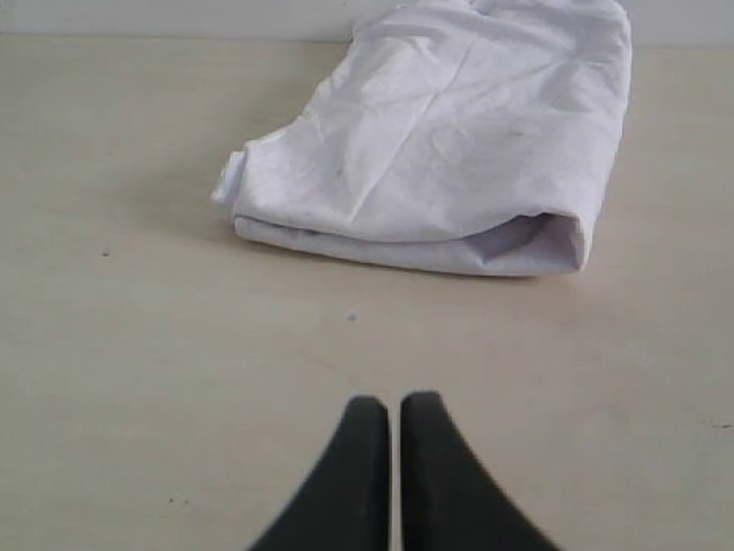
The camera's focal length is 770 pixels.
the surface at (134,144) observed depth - 587 millimeters
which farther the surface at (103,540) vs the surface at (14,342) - The surface at (14,342)
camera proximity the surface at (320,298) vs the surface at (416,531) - The surface at (416,531)
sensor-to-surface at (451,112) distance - 502 millimeters
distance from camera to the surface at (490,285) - 412 millimeters
